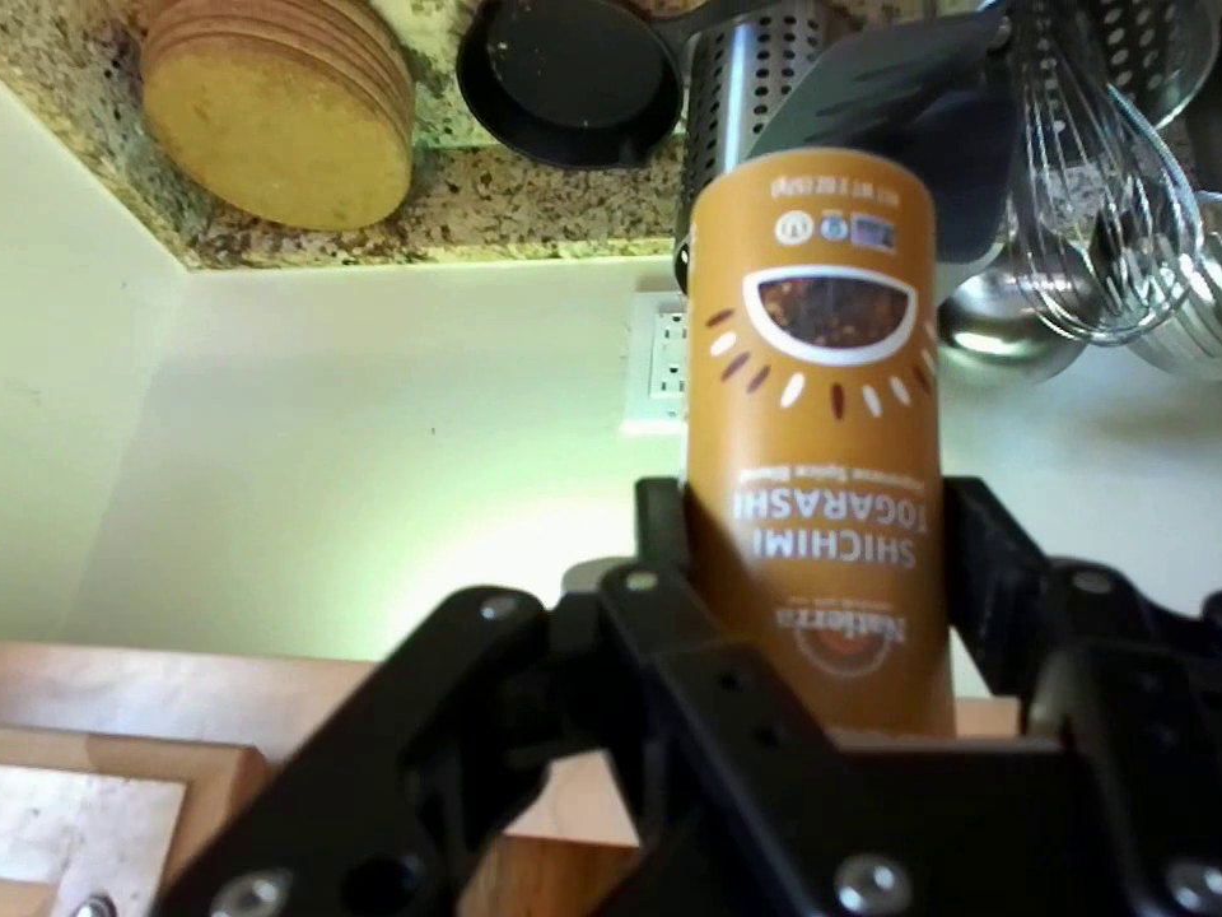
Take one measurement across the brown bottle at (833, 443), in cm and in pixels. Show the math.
True span ≈ 4.2 cm
Opposite edges: (687, 449), (937, 439)
Span in the image = √((937 - 687)² + (449 - 439)²) = 250 px
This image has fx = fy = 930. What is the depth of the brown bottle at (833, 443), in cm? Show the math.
Distance from the camera = focal length · true span / span in the image = 930 · 4.2 / 250 = 15.6 cm
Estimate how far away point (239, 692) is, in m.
0.271
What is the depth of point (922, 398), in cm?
15.9
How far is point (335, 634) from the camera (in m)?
0.625
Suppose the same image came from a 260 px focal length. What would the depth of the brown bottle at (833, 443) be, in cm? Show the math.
Distance from the camera = focal length · true span / span in the image = 260 · 4.2 / 250 = 4.4 cm
